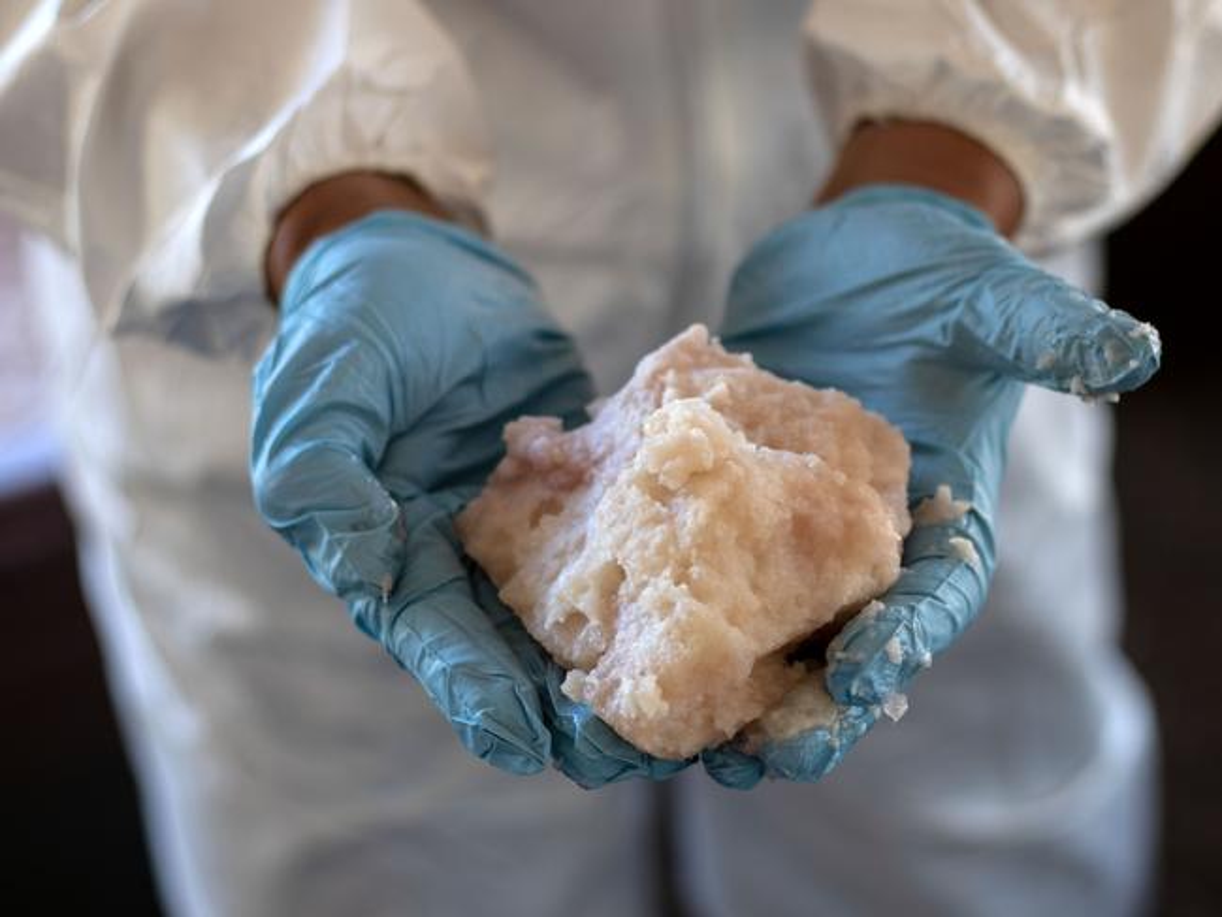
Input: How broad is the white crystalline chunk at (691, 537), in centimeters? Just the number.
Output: 11.4
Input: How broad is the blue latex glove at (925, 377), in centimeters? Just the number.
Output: 12.0
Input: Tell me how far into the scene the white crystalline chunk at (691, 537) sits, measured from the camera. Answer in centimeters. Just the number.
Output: 58.4
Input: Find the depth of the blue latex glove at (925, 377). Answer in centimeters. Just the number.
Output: 63.5
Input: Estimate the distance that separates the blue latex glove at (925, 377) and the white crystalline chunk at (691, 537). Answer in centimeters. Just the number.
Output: 9.8
